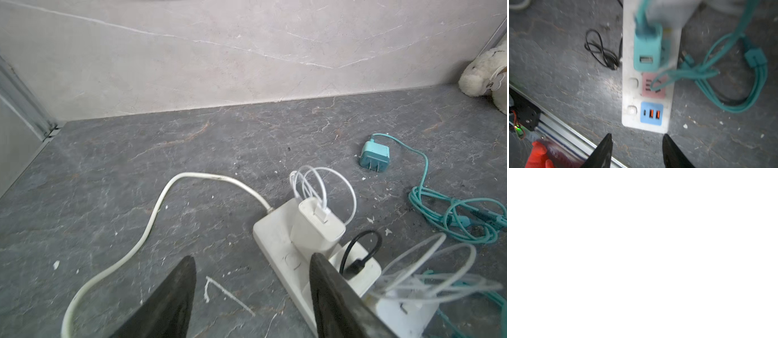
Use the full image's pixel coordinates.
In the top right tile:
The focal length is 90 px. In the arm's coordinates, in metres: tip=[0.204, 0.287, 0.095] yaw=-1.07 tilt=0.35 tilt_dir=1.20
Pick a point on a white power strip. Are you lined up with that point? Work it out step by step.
White power strip: pixel (627, 57)
Where the gripper would land: (644, 110)
Gap right in the picture ≈ -0.027 m
Gap up in the picture ≈ 0.075 m
Picture right, in the arm's axes = (cos(yaw), sin(yaw)) = (cos(-1.07), sin(-1.07)) = (0.480, -0.877)
Picture up, in the arm's axes = (-sin(yaw), cos(yaw)) = (0.877, 0.480)
Move = gap right * picture right + gap up * picture up = -0.027 * (0.480, -0.877) + 0.075 * (0.877, 0.480) = (0.053, 0.060) m
Target = tip + move = (0.204, 0.287) + (0.053, 0.060) = (0.257, 0.347) m
Distance to move = sqrt(0.053^2 + 0.060^2) = 0.080 m
Lined up (within 0.02 m)? 0.080 >= 0.02, so no
